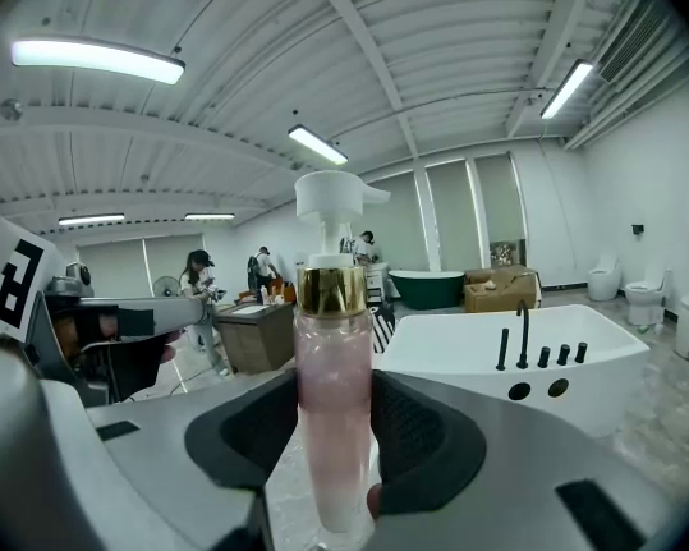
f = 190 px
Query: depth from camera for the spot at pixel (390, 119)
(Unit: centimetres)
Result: Roughly 214.3 cm
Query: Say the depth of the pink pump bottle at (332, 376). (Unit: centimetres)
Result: Roughly 9.1 cm
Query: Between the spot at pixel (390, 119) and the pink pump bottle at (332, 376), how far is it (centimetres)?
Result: Roughly 302.3 cm
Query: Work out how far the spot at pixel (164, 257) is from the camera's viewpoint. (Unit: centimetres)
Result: Roughly 390.2 cm
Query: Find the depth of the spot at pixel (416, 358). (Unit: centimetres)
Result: Roughly 95.4 cm
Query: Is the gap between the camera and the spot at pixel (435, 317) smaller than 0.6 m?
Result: No
